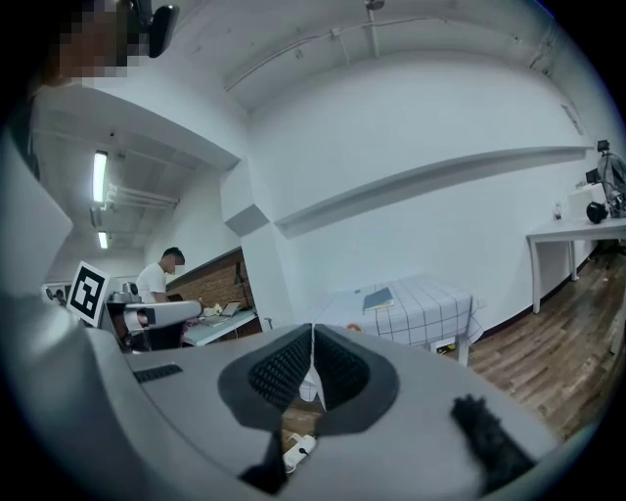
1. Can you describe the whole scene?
A gripper with dark, textured fingers is in the foreground of a room with pale walls and a wood-look floor. A table covered with a cloth stands against the wall, and another table with equipment on it is at the right. On the left, a person stands by a work area under ceiling lights, and part of another person shows at the top corner.
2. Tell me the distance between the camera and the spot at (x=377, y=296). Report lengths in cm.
74 centimetres
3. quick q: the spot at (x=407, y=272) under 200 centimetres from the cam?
yes
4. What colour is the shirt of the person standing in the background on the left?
The person's shirt is white.
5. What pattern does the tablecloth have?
The tablecloth has a grid pattern of thin dark lines.
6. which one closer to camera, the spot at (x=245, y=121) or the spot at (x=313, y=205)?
the spot at (x=313, y=205)
